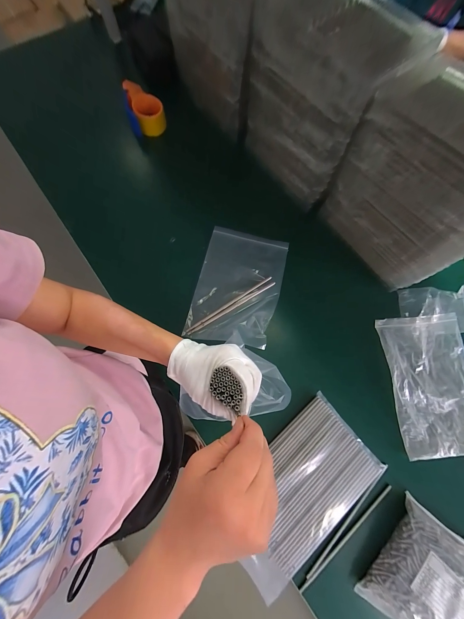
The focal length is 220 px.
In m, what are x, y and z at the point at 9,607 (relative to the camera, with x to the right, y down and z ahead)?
(-0.136, 0.183, 0.139)

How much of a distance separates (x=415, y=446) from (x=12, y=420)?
647 millimetres

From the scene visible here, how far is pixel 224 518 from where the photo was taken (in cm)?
15.0

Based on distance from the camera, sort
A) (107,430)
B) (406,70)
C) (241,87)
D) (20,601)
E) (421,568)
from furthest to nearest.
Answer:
(241,87), (421,568), (406,70), (107,430), (20,601)

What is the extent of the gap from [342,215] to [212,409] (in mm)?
524

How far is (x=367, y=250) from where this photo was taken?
1.725 feet

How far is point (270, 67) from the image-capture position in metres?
0.412

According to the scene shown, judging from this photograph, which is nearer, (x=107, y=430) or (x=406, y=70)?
(x=107, y=430)

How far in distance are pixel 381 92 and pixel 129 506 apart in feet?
2.325

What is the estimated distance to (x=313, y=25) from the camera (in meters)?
0.354

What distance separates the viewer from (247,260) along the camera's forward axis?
57.6 cm

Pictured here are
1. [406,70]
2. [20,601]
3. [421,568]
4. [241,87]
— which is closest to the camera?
[20,601]

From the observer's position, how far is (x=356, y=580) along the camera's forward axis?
0.405m

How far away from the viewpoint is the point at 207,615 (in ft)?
3.596

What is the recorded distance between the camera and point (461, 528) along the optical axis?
41.1 cm

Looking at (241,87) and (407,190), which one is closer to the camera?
(407,190)

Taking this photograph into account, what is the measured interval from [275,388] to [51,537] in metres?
0.258

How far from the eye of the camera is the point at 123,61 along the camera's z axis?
0.667 m

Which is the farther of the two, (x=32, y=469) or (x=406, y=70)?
(x=406, y=70)

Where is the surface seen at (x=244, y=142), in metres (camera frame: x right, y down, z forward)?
(0.035, -0.472, 0.631)

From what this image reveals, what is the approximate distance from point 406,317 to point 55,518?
0.646 metres

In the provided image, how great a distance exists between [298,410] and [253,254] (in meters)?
0.382

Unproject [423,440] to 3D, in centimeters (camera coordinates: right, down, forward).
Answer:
(39.9, 27.2, 46.5)
